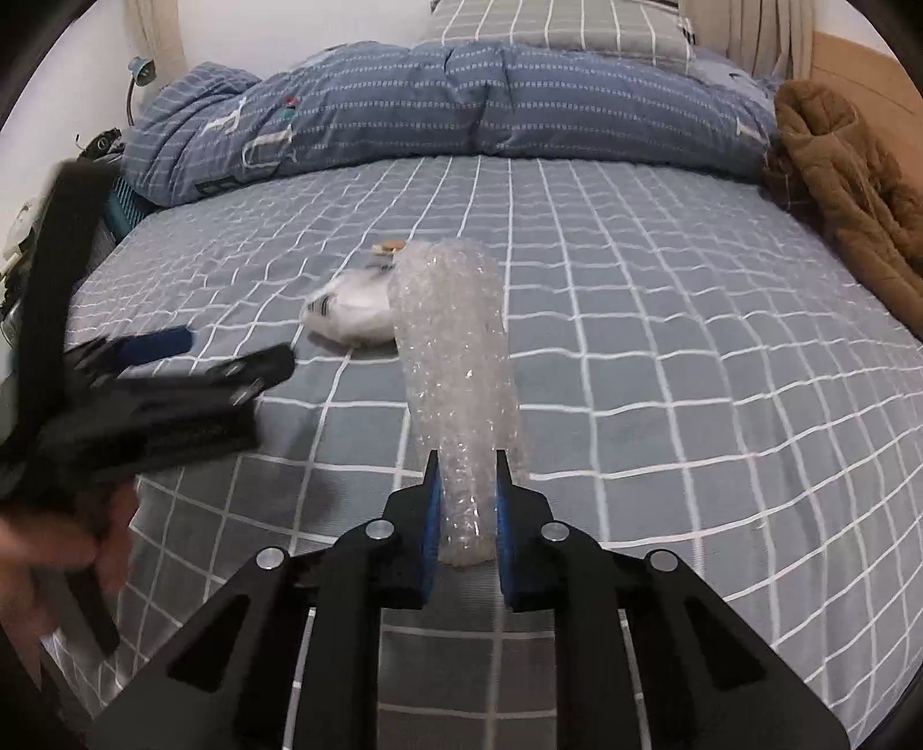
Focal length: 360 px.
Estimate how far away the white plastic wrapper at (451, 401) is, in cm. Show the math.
Physical size ~ 4.2 cm
Edges: (409, 407), (516, 393)
Size in the image = sqrt((516 - 409)**2 + (407 - 393)**2) = 108 px
Depth = focal length * physical size / size in the image = 360 * 4.2 / 108 = 14.0 cm
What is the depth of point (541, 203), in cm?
38.7
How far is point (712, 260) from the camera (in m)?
0.284
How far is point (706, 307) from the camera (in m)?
0.233
